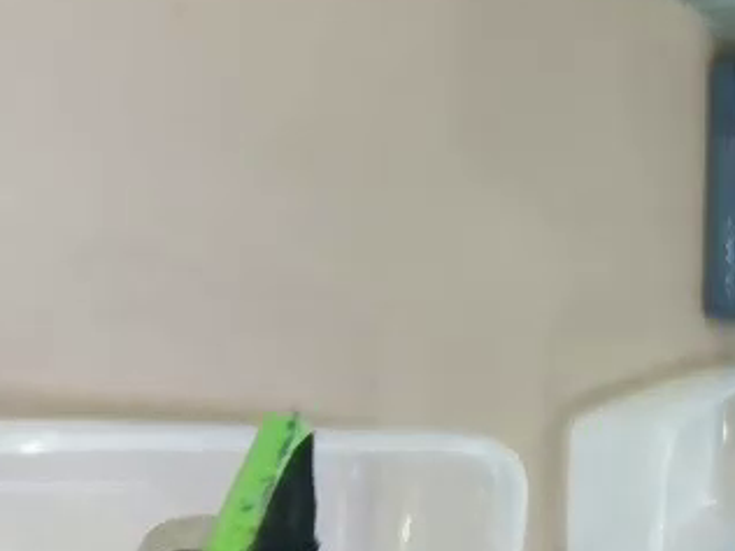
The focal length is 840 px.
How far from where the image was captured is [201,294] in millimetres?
443

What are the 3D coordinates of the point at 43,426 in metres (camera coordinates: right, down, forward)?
(-0.158, 0.073, 0.385)

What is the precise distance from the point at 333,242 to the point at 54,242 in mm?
172

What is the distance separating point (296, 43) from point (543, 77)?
0.760 feet

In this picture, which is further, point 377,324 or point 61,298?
point 377,324

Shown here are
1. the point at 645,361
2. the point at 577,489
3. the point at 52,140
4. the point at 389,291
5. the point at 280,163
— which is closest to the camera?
the point at 52,140

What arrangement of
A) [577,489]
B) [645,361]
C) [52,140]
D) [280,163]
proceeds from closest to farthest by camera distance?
[52,140] → [280,163] → [577,489] → [645,361]

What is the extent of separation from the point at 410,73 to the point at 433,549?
1.054 ft

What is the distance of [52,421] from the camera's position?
38.9 cm

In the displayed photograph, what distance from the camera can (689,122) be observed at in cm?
78.3

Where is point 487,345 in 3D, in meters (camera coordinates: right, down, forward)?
(0.084, 0.050, 0.592)

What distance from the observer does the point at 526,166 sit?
614mm

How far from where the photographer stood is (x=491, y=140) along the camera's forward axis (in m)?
0.586

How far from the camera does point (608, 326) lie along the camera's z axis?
2.273 feet

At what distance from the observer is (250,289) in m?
0.462

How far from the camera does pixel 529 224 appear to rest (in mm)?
619

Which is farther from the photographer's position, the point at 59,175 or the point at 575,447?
the point at 575,447

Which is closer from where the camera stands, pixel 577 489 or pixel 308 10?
pixel 308 10

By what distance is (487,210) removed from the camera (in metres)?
0.587

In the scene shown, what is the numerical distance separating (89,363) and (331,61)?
8.79 inches

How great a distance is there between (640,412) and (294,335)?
1.065 ft

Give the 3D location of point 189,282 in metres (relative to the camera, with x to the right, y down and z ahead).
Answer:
(-0.094, 0.004, 0.437)

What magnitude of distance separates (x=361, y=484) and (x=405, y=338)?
0.320ft
